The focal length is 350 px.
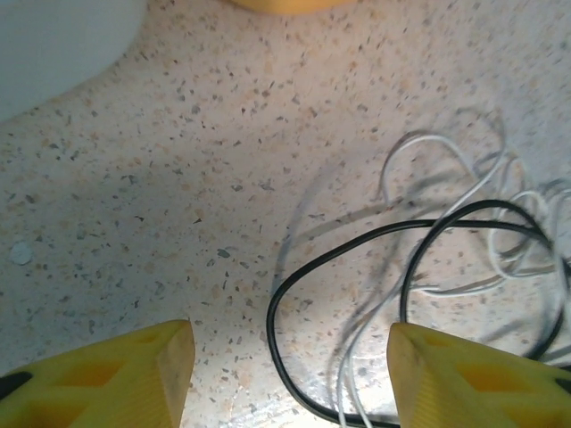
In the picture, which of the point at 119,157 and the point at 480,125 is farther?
the point at 480,125

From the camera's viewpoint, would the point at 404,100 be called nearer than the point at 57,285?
No

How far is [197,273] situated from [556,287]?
160 millimetres

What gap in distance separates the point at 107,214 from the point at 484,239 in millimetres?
158

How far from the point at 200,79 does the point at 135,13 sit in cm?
3.1

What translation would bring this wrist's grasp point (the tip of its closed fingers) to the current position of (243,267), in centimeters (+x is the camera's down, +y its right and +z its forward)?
(-1.3, -1.8, 4.3)

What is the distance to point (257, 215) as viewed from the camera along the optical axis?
0.14 meters

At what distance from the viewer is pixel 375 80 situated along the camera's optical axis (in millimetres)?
150

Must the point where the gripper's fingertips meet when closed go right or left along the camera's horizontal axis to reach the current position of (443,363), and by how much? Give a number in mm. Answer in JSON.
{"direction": "right", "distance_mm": 30}

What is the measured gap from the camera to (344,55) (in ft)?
0.49

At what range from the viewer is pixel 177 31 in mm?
138

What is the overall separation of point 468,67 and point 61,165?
178 millimetres

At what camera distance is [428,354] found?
72mm

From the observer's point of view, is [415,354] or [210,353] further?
[210,353]

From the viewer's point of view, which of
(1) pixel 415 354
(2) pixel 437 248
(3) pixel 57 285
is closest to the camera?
(1) pixel 415 354

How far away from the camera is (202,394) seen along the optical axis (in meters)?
0.13

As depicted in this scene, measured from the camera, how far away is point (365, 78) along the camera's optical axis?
15.0 centimetres

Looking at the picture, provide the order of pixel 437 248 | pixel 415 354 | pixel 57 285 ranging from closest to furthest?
pixel 415 354
pixel 57 285
pixel 437 248

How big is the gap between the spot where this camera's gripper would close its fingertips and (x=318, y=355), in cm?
5.2

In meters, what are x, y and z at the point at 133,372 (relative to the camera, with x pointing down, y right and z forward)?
(0.030, -0.029, 0.065)

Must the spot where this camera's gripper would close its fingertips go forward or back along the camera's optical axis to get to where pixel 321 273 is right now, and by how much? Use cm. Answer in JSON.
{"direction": "forward", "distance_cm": 4.8}

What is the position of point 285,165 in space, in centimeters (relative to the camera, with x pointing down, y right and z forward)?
(-2.0, 0.0, 14.2)

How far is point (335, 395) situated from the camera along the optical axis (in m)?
0.14

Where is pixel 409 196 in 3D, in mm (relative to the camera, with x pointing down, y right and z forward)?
(-7, 53, 149)

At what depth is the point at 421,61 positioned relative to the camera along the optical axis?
0.507ft

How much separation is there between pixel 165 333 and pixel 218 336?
5.5 cm

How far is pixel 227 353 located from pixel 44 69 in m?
0.11
